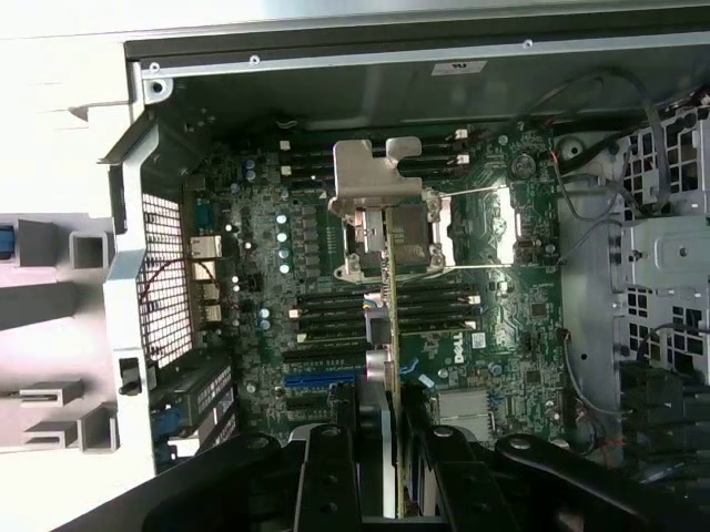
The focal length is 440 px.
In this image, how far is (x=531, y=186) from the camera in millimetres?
370

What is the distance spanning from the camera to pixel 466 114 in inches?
13.80

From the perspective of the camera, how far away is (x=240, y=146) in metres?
0.36

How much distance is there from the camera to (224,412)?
13.42 inches

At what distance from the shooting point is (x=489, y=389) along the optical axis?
376mm

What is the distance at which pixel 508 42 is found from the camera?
0.22 meters

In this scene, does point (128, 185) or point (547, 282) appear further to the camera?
point (547, 282)

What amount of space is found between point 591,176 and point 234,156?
1.026ft

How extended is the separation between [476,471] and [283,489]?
0.04 metres

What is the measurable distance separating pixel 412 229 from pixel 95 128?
236 mm

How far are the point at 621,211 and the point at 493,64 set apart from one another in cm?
21.0

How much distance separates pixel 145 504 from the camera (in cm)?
7.7

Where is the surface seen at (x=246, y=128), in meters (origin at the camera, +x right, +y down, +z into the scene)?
(-0.084, -0.113, 0.343)

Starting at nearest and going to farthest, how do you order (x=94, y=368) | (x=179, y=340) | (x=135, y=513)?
(x=135, y=513) → (x=179, y=340) → (x=94, y=368)

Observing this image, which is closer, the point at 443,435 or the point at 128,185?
the point at 443,435

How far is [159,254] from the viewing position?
0.29m

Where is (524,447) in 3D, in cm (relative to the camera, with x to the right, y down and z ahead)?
(4.0, 4.1, 10.1)
